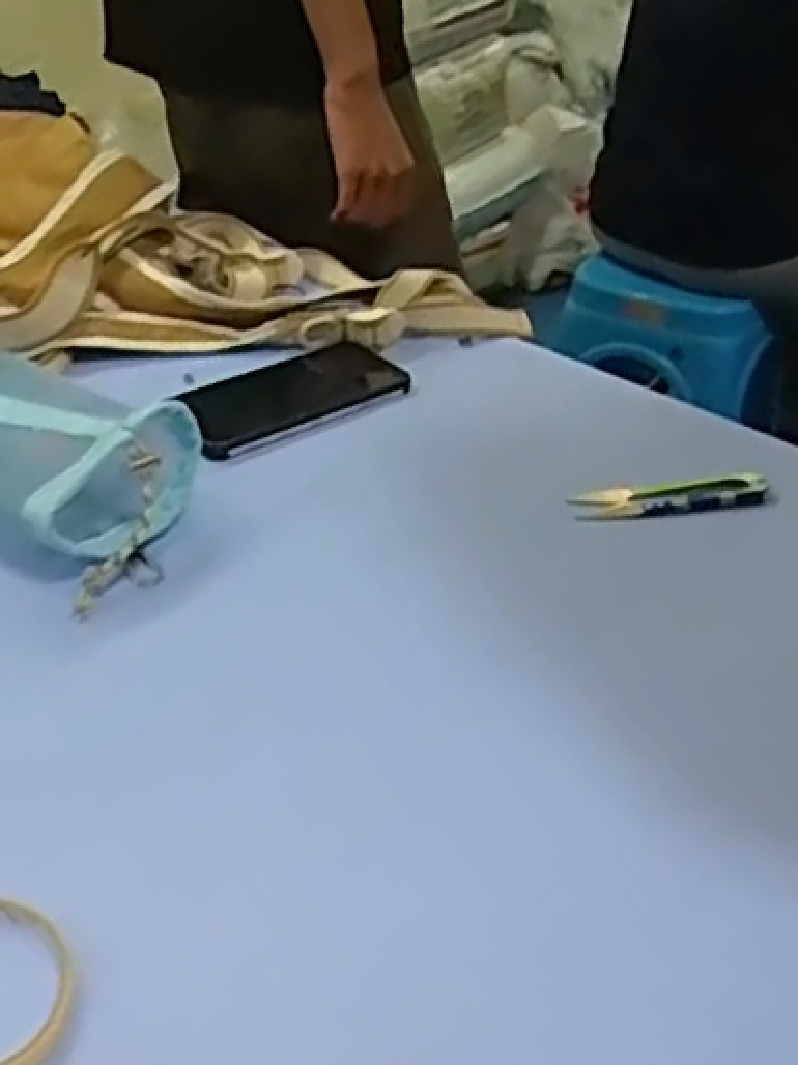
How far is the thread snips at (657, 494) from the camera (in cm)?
69.0
